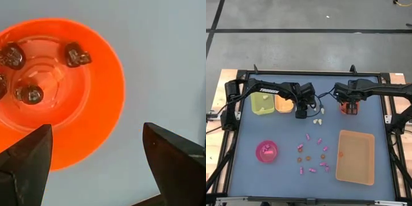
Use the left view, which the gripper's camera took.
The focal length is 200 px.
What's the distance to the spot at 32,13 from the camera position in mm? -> 152 mm
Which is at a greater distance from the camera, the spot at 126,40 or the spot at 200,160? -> the spot at 126,40
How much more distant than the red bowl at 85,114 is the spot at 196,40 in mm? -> 41 mm
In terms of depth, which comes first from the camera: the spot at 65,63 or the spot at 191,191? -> the spot at 191,191
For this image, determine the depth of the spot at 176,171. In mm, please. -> 81 mm
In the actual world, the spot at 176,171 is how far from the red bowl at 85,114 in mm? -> 126 mm
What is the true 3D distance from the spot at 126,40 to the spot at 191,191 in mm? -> 154 mm
